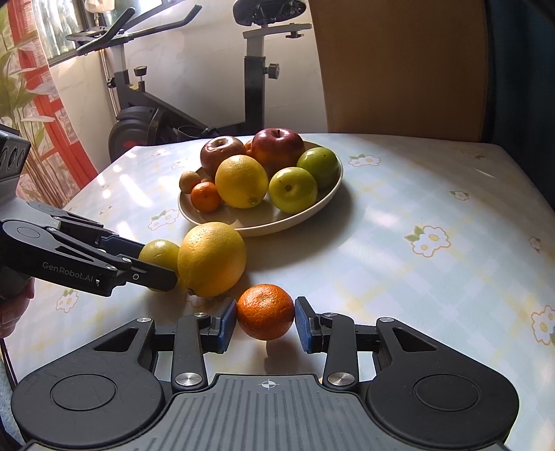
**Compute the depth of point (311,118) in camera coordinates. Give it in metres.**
1.02 metres

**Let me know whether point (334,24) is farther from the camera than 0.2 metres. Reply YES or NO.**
YES

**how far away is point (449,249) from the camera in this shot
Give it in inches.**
8 inches

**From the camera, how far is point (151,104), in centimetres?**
86 centimetres

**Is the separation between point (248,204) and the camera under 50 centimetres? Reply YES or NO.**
YES

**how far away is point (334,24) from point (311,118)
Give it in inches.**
29 inches

